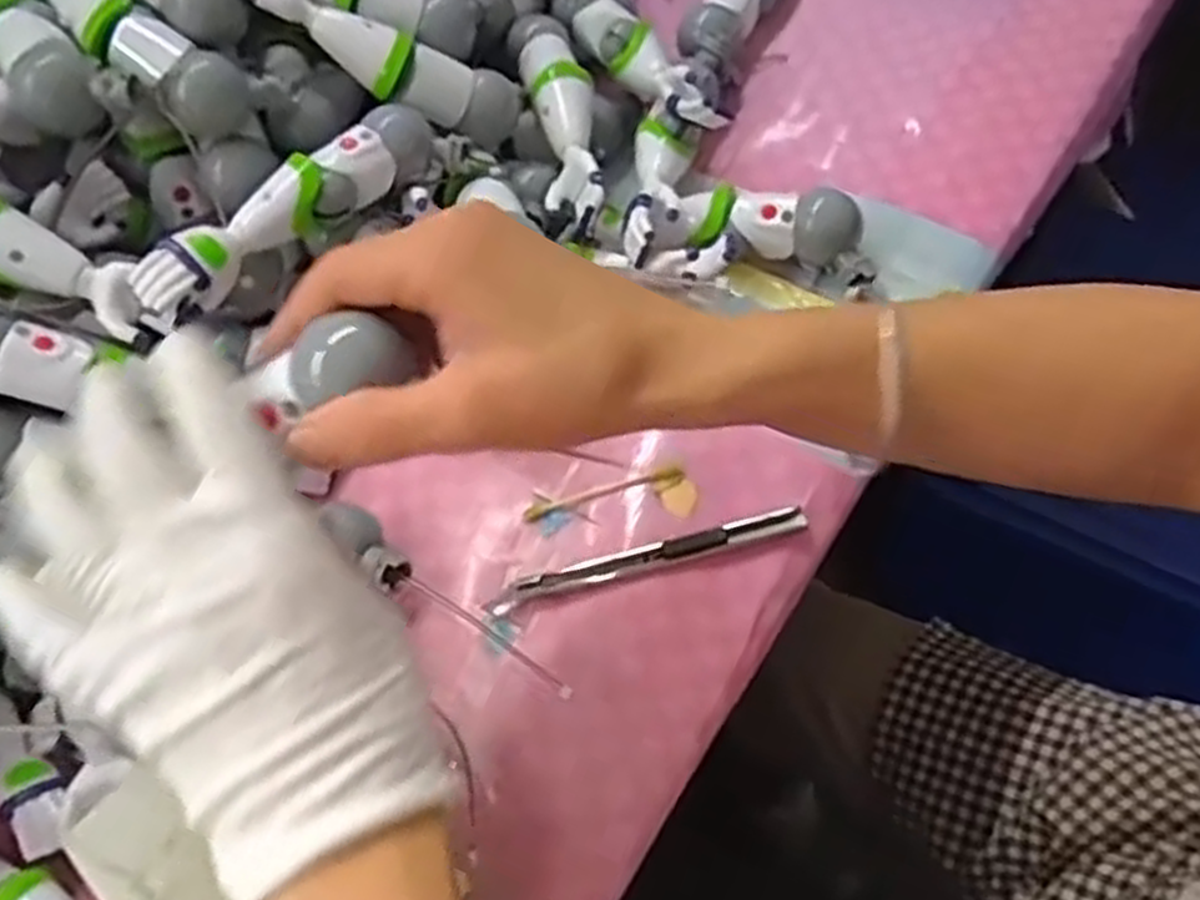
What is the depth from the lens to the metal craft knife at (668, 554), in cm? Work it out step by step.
Edges: (488, 604), (805, 513)
Real size parallel to the image plane ~ 14.0 cm
Apparent size = sqrt((805 - 488)**2 + (604 - 513)**2) = 330 px
Focal length ~ 980 px
Distance = focal length * real size / apparent size = 980 * 14.0 / 330 = 41.6 cm
